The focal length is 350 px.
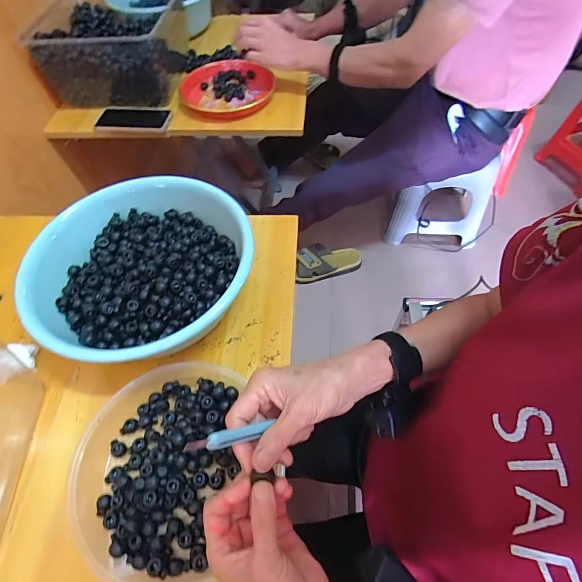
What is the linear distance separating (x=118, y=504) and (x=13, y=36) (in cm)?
90.3

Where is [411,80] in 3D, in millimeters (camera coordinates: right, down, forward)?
(242, -422, 746)

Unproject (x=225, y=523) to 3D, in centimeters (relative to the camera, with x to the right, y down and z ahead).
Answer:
(-5.0, 17.8, 25.4)

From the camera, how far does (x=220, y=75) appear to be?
847 millimetres

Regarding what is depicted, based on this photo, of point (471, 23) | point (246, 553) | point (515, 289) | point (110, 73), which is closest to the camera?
point (246, 553)

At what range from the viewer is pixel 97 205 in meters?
0.522

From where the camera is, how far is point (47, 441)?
41.9 cm

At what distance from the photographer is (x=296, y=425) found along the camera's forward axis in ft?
0.856

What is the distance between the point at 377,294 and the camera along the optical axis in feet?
3.875

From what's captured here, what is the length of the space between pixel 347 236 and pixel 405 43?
21.18 inches

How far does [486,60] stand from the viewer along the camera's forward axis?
75.1cm

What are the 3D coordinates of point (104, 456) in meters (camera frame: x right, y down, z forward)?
(-0.229, 0.204, 0.411)

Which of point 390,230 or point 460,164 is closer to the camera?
point 460,164

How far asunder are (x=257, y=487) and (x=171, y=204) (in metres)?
0.449

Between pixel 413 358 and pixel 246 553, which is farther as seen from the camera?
pixel 413 358

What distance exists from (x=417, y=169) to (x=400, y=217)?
8.48 inches

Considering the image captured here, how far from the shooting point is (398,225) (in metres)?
1.139

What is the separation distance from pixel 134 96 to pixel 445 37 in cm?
64.8

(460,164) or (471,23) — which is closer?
(471,23)

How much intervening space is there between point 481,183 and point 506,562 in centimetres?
105.2

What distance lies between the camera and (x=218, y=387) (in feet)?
1.379

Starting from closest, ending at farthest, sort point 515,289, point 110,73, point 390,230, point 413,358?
point 515,289
point 413,358
point 110,73
point 390,230

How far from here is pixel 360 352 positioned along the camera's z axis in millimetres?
308
